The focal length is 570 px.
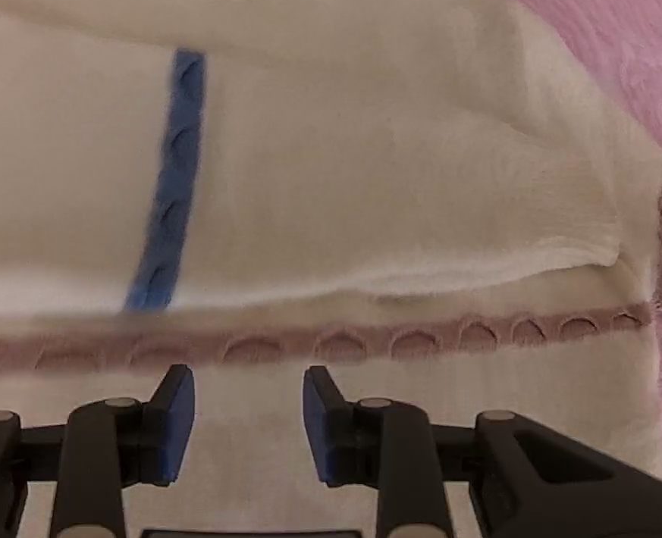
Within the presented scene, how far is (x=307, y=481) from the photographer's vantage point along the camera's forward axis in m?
0.190

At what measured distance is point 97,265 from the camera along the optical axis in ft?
0.623

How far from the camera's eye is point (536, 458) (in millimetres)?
88

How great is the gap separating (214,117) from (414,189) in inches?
3.76

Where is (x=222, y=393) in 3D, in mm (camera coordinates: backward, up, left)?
(-191, -44, 37)

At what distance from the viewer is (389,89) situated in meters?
0.285

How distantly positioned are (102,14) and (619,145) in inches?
13.69

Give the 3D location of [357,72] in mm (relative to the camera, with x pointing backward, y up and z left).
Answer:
(-287, 104, -16)

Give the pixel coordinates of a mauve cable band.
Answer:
(340, 339)

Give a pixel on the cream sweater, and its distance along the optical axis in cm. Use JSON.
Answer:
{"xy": [340, 183], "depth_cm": 24.3}

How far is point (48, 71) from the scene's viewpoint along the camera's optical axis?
0.207 meters

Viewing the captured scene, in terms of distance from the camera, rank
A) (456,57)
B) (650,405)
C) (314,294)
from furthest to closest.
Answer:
(456,57) > (650,405) > (314,294)

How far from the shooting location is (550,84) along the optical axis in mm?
352

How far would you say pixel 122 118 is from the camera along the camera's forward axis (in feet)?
0.701

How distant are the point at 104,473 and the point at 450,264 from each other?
0.648ft

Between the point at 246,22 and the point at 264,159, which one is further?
the point at 246,22

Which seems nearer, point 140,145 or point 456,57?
point 140,145

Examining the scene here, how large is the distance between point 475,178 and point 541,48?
0.529 ft

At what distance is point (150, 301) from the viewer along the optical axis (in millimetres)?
193
